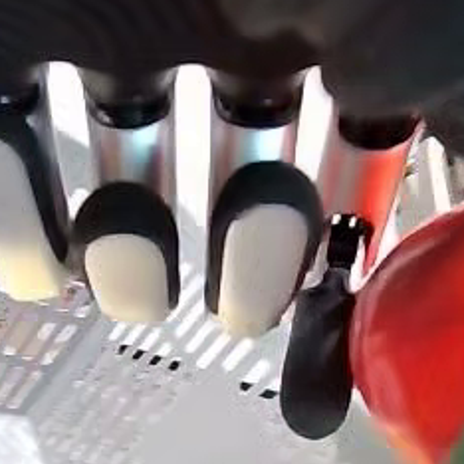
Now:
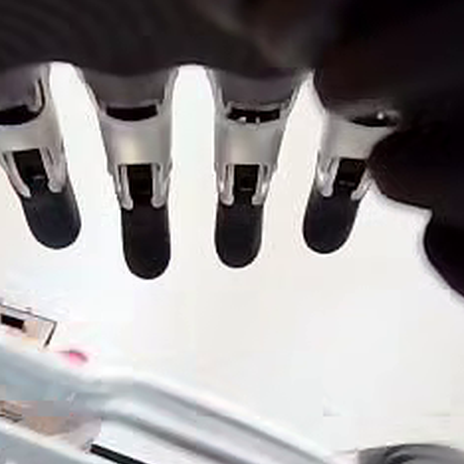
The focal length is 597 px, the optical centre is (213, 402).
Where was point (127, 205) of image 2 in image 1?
moved
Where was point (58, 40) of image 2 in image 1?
on the gripper
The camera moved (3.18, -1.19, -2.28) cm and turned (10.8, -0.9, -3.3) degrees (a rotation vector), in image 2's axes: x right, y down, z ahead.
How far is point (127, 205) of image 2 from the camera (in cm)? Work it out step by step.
In image 1: it moved, so can't triangulate
Depth by eye ≈ 18.0 cm
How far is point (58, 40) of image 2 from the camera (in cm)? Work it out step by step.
In image 1: it moves with the camera, so can't triangulate
Depth by eye ≈ 7.6 cm
